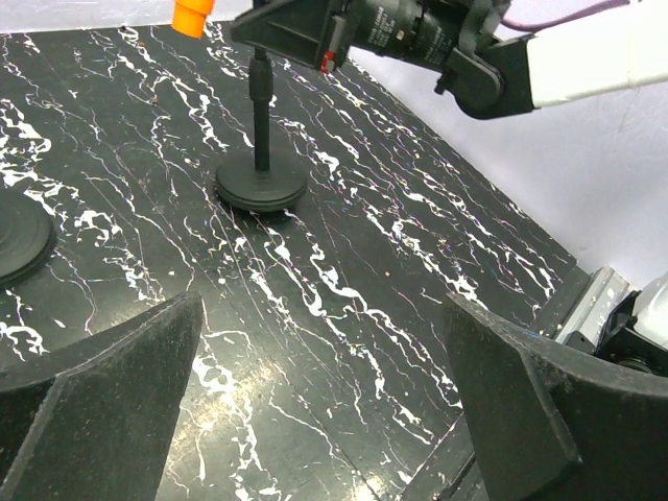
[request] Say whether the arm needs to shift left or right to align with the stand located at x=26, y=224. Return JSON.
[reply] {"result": "left"}
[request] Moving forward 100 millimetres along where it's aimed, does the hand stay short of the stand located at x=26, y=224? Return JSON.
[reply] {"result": true}
